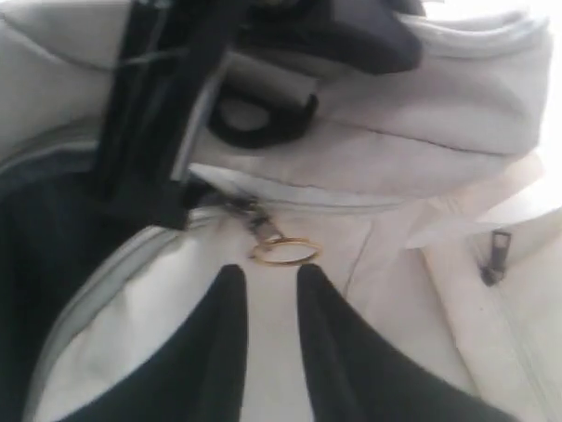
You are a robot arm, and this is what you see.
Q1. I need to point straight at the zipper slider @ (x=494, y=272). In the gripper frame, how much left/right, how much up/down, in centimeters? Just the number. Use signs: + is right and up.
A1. 14.4, -8.1

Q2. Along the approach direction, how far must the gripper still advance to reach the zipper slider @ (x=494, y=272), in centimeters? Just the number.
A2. 14.7

